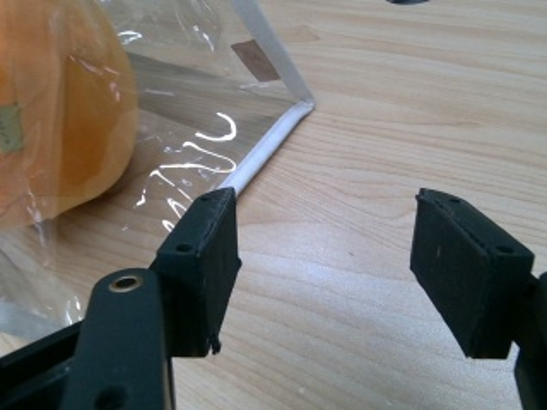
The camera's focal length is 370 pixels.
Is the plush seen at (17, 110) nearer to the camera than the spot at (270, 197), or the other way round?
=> The plush seen at (17, 110)
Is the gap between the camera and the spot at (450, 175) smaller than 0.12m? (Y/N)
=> N
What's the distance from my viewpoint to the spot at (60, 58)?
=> 0.158m
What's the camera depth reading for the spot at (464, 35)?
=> 0.258m
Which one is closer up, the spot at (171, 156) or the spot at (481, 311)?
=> The spot at (481, 311)
